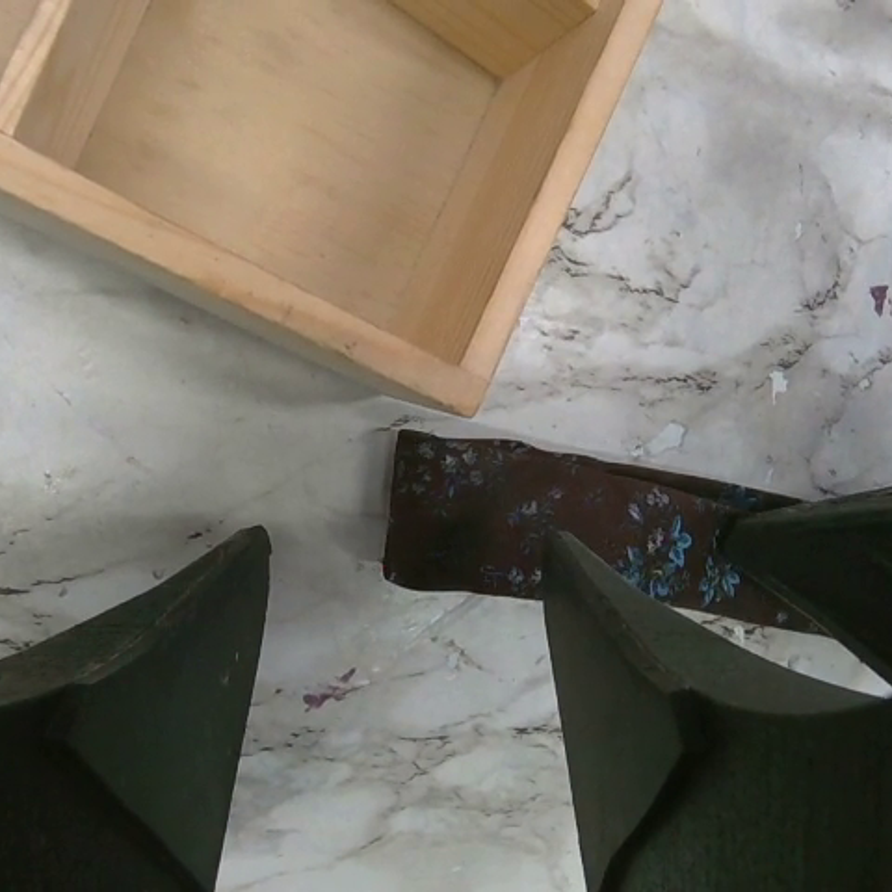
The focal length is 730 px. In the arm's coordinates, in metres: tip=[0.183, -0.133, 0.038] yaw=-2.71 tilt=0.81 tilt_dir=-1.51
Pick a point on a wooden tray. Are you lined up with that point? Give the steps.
Wooden tray: pixel (305, 166)
Where the gripper would land if lowered vertically: (366, 519)
Offset right in the picture ≈ -0.014 m
Offset up in the picture ≈ 0.079 m
Picture right, in the arm's axes = (cos(yaw), sin(yaw)) = (cos(-2.71), sin(-2.71)) = (-0.908, -0.418)
Picture up, in the arm's axes = (-sin(yaw), cos(yaw)) = (0.418, -0.908)
Move = offset right × picture right + offset up × picture up = -0.014 × (-0.908, -0.418) + 0.079 × (0.418, -0.908) = (0.046, -0.066) m
Goal = tip + move = (0.183, -0.133) + (0.046, -0.066) = (0.229, -0.199) m
Distance to move = √(0.046² + (-0.066)²) = 0.080 m
Lined up (within 0.02 m)? 0.080 ≥ 0.02, so no
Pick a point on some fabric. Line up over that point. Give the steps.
Fabric: pixel (474, 502)
Where the gripper would land if lowered vertically: (366, 519)
Offset right in the picture ≈ 0.022 m
Offset up in the picture ≈ 0.005 m
Picture right, in the arm's axes = (cos(yaw), sin(yaw)) = (cos(-2.71), sin(-2.71)) = (-0.908, -0.418)
Picture up, in the arm's axes = (-sin(yaw), cos(yaw)) = (0.418, -0.908)
Move = offset right × picture right + offset up × picture up = 0.022 × (-0.908, -0.418) + 0.005 × (0.418, -0.908) = (-0.018, -0.014) m
Goal = tip + move = (0.183, -0.133) + (-0.018, -0.014) = (0.165, -0.147) m
Distance to move = √((-0.018)² + (-0.014)²) = 0.023 m
Lined up already (within 0.02 m)? 0.023 ≥ 0.02, so no
